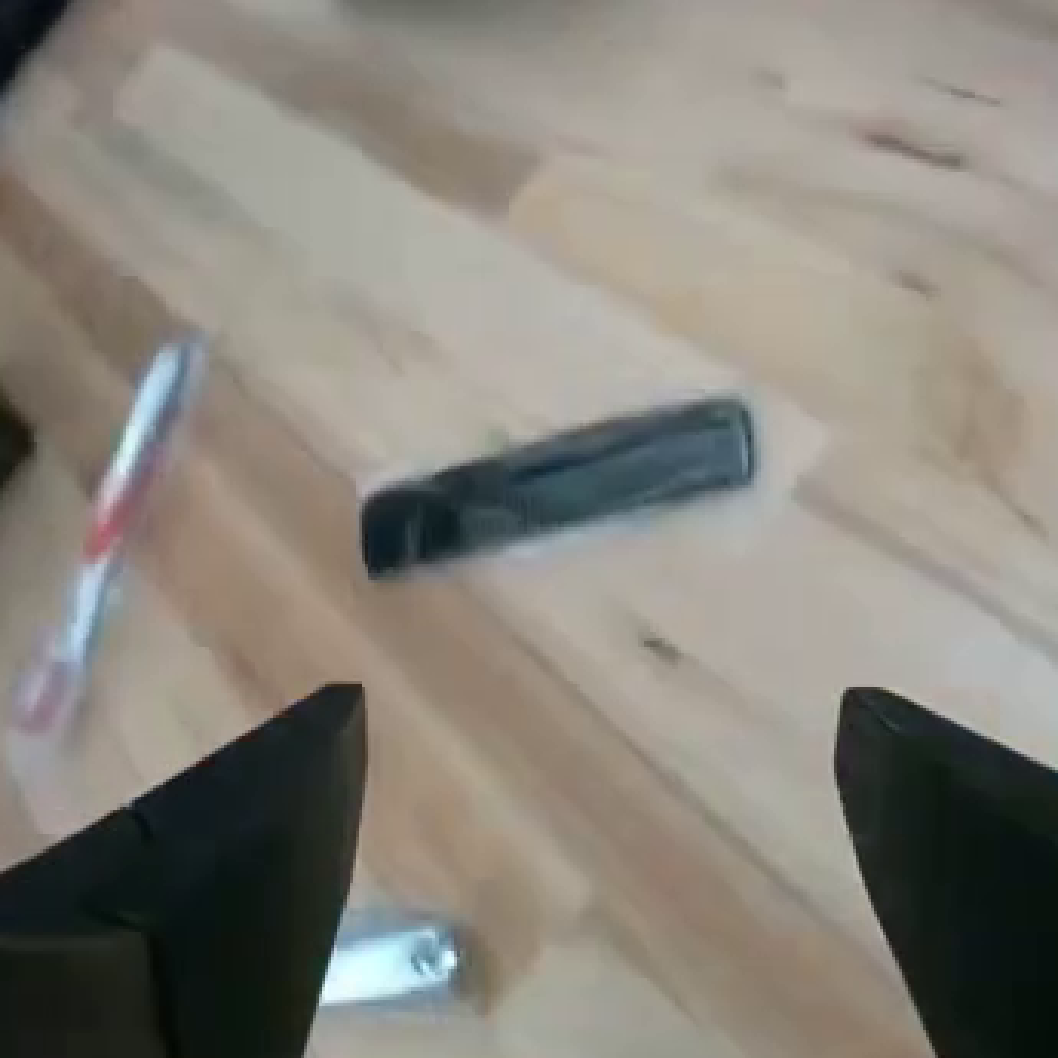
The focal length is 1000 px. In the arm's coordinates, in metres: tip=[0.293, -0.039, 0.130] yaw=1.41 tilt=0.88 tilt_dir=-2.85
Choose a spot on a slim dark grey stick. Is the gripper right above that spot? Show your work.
Slim dark grey stick: pixel (559, 489)
Spot straight below the gripper: (853, 859)
Error right in the image ≈ -0.069 m
Error up in the image ≈ 0.109 m
Image right, in the arm's axes = (cos(yaw), sin(yaw)) = (cos(1.41), sin(1.41)) = (0.160, 0.987)
Image up, in the arm's axes = (-sin(yaw), cos(yaw)) = (-0.987, 0.160)
Move = error right × image right + error up × image up = -0.069 × (0.160, 0.987) + 0.109 × (-0.987, 0.160) = (-0.119, -0.051) m
Target = tip + move = (0.293, -0.039) + (-0.119, -0.051) = (0.174, -0.090) m
Length of the move = √((-0.119)² + (-0.051)²) = 0.129 m
Lined up (within 0.02 m)? 0.129 ≥ 0.02, so no
